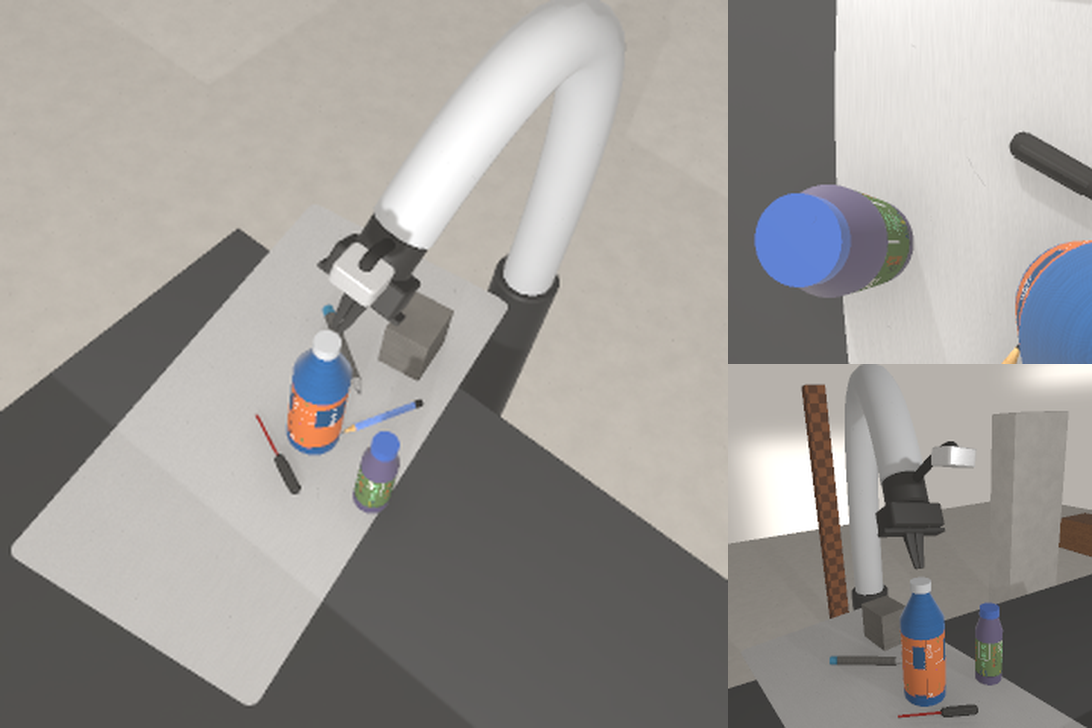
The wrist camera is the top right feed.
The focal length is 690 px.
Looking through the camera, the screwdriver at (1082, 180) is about 320 millimetres away.
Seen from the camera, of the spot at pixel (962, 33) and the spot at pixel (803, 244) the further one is the spot at pixel (962, 33).
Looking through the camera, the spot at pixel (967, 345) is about 334 millimetres away.
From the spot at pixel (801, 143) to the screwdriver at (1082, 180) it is 145 millimetres.
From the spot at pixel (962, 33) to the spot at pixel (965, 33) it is 2 millimetres.
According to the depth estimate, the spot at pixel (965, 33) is 348 millimetres from the camera.
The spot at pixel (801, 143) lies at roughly 356 millimetres from the camera.
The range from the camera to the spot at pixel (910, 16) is 354 millimetres.
